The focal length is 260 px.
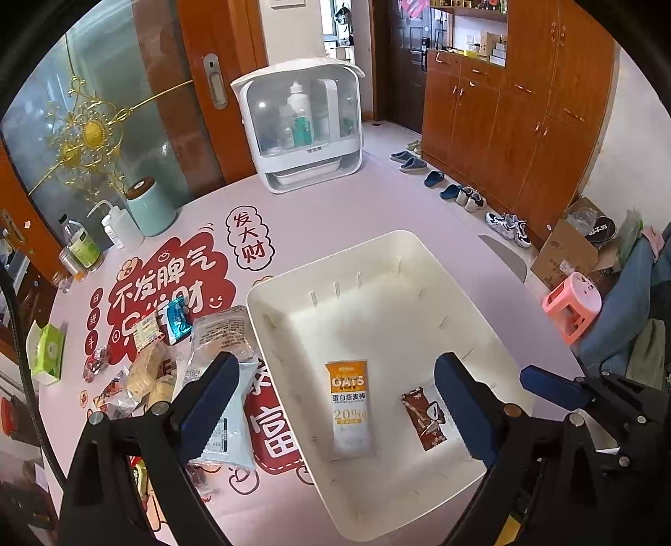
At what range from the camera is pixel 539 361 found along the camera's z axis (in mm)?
300

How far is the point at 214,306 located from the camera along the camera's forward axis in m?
0.409

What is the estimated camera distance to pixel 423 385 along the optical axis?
30.8 cm

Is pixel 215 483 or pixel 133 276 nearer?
pixel 215 483

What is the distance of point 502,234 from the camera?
4.750 feet

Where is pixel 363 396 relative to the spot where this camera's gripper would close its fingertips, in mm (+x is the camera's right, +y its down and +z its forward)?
(37, 102, 164)

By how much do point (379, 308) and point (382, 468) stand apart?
9.01 inches

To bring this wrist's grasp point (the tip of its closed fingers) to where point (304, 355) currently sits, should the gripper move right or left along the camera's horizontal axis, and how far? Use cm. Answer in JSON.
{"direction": "left", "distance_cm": 4.1}

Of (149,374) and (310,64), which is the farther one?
(310,64)

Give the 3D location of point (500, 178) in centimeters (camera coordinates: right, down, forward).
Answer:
(116.7, -74.5, 142.3)

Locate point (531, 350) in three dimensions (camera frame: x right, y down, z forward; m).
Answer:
(0.317, 0.106, 0.313)

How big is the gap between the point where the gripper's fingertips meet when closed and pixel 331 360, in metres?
0.221

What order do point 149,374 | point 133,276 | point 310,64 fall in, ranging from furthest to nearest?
point 133,276 > point 310,64 > point 149,374

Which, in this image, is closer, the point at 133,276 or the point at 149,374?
the point at 149,374

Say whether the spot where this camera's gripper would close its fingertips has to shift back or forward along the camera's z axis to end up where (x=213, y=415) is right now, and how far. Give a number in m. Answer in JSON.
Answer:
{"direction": "back", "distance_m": 0.046}

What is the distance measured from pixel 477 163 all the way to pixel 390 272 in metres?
1.735

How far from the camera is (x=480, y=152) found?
1.461 metres

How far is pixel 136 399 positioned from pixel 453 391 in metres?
0.413

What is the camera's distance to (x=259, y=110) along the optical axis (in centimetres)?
42.0

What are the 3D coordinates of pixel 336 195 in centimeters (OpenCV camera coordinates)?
(0.5, -20.2, 56.4)

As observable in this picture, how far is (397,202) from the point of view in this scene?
534 mm

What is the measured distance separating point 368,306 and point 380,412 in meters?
0.156

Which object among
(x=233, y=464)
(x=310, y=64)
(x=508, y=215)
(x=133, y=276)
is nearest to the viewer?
(x=233, y=464)

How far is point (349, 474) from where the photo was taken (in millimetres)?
247

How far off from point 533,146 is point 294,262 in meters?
1.628

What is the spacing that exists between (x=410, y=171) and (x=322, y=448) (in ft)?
6.958

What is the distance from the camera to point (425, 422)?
0.276m
